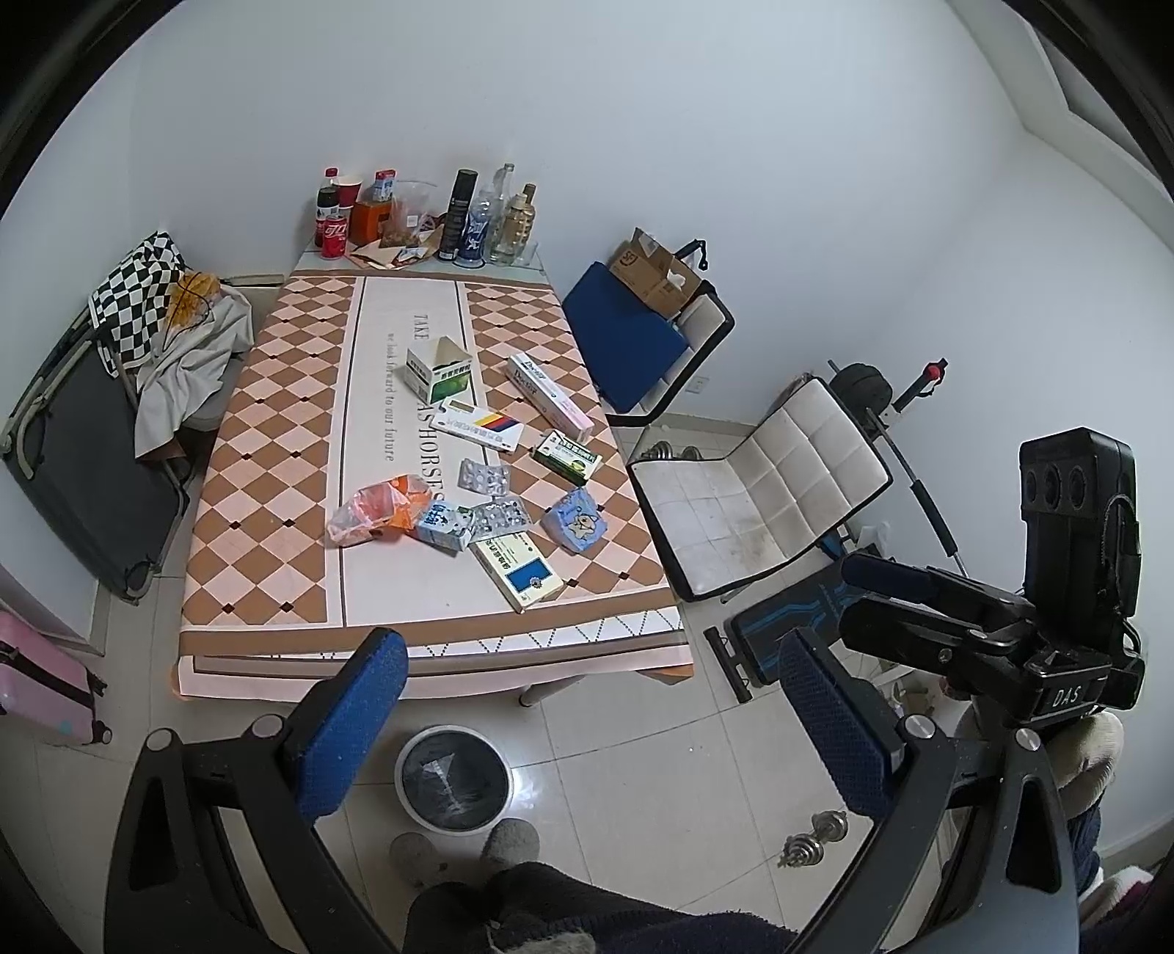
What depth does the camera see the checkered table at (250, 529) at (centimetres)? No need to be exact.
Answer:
46cm
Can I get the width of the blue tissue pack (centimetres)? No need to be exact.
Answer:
8cm
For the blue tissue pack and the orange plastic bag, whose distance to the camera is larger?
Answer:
The blue tissue pack
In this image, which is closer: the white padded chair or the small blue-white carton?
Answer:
The small blue-white carton
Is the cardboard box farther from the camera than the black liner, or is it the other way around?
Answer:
The cardboard box
